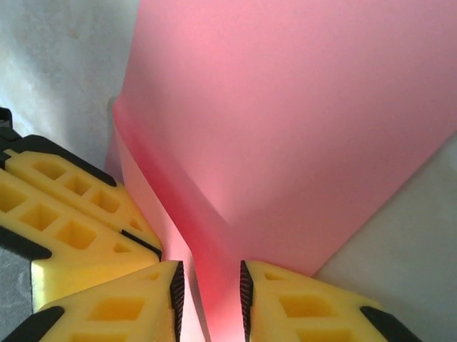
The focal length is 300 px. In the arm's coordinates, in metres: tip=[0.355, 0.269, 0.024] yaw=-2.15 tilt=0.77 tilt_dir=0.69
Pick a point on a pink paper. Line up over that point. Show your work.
Pink paper: at (285, 97)
Spot straight below the gripper: (236, 259)
Error right in the image ≈ 0.015 m
Error up in the image ≈ 0.053 m
Image right, in the arm's axes = (cos(yaw), sin(yaw)) = (cos(-2.15), sin(-2.15)) = (-0.547, -0.837)
Image up, in the arm's axes = (-sin(yaw), cos(yaw)) = (0.837, -0.547)
Move = error right * image right + error up * image up = 0.015 * (-0.547, -0.837) + 0.053 * (0.837, -0.547) = (0.036, -0.042) m
Goal = tip + move = (0.355, 0.269) + (0.036, -0.042) = (0.391, 0.227) m
Distance to move = sqrt(0.036^2 + (-0.042)^2) = 0.055 m
Already lined up (within 0.02 m)? 0.055 >= 0.02, so no
